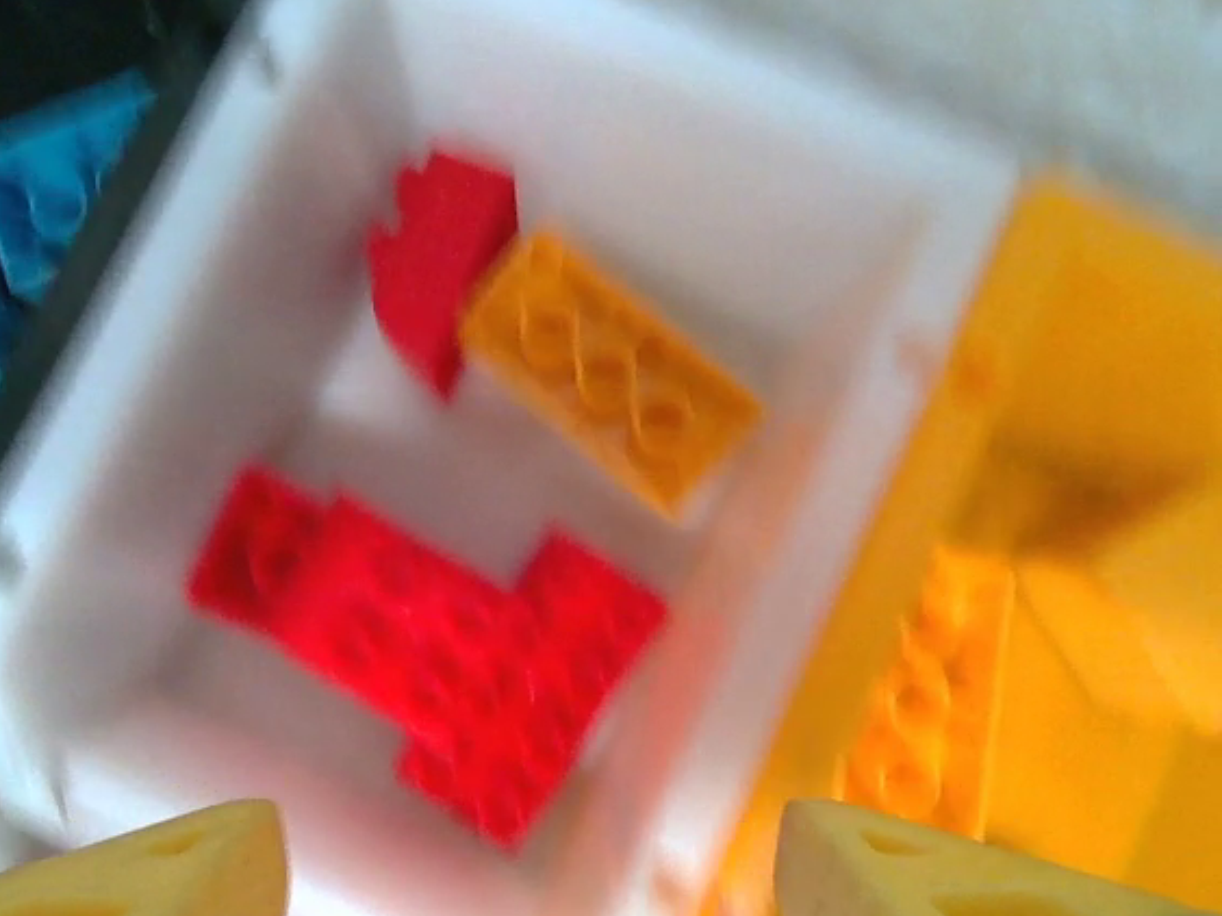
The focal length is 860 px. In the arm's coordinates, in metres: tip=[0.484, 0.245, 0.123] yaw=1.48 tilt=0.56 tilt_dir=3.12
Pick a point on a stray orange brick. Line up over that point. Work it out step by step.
Stray orange brick: pixel (914, 765)
Going straight down, the gripper lands at: (547, 735)
Offset right in the picture ≈ 0.076 m
Offset up in the picture ≈ -0.007 m
Picture right, in the arm's axes = (cos(yaw), sin(yaw)) = (cos(1.48), sin(1.48)) = (0.091, 0.996)
Picture up, in the arm's axes = (-sin(yaw), cos(yaw)) = (-0.996, 0.091)
Move = offset right * picture right + offset up * picture up = 0.076 * (0.091, 0.996) + (-0.007) * (-0.996, 0.091) = (0.014, 0.075) m
Target = tip + move = (0.484, 0.245) + (0.014, 0.075) = (0.498, 0.320) m
Distance to move = sqrt(0.014^2 + 0.075^2) = 0.076 m
Lined up already (within 0.02 m)? 0.076 >= 0.02, so no
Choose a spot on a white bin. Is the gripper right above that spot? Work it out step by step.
White bin: pixel (815, 226)
Going straight down, the gripper lands at: (547, 735)
Offset right in the picture ≈ 0.051 m
Offset up in the picture ≈ 0.095 m
Picture right, in the arm's axes = (cos(yaw), sin(yaw)) = (cos(1.48), sin(1.48)) = (0.091, 0.996)
Picture up, in the arm's axes = (-sin(yaw), cos(yaw)) = (-0.996, 0.091)
Move = offset right * picture right + offset up * picture up = 0.051 * (0.091, 0.996) + 0.095 * (-0.996, 0.091) = (-0.090, 0.059) m
Target = tip + move = (0.484, 0.245) + (-0.090, 0.059) = (0.394, 0.304) m
Distance to move = sqrt((-0.090)^2 + 0.059^2) = 0.108 m
Lined up (within 0.02 m)? 0.108 >= 0.02, so no
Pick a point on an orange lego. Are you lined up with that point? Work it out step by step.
Orange lego: pixel (578, 348)
Going straight down, the gripper lands at: (547, 735)
Offset right in the picture ≈ 0.008 m
Offset up in the picture ≈ 0.081 m
Picture right, in the arm's axes = (cos(yaw), sin(yaw)) = (cos(1.48), sin(1.48)) = (0.091, 0.996)
Picture up, in the arm's axes = (-sin(yaw), cos(yaw)) = (-0.996, 0.091)
Move = offset right * picture right + offset up * picture up = 0.008 * (0.091, 0.996) + 0.081 * (-0.996, 0.091) = (-0.080, 0.015) m
Target = tip + move = (0.484, 0.245) + (-0.080, 0.015) = (0.404, 0.260) m
Distance to move = sqrt((-0.080)^2 + 0.015^2) = 0.081 m
Lined up (within 0.02 m)? 0.081 >= 0.02, so no
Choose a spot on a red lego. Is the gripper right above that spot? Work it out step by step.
Red lego: pixel (456, 205)
Going straight down, the gripper lands at: (547, 735)
Offset right in the picture ≈ -0.018 m
Offset up in the picture ≈ 0.110 m
Picture right, in the arm's axes = (cos(yaw), sin(yaw)) = (cos(1.48), sin(1.48)) = (0.091, 0.996)
Picture up, in the arm's axes = (-sin(yaw), cos(yaw)) = (-0.996, 0.091)
Move = offset right * picture right + offset up * picture up = -0.018 * (0.091, 0.996) + 0.110 * (-0.996, 0.091) = (-0.111, -0.008) m
Target = tip + move = (0.484, 0.245) + (-0.111, -0.008) = (0.373, 0.237) m
Distance to move = sqrt((-0.111)^2 + (-0.008)^2) = 0.111 m
Lined up (within 0.02 m)? 0.111 >= 0.02, so no
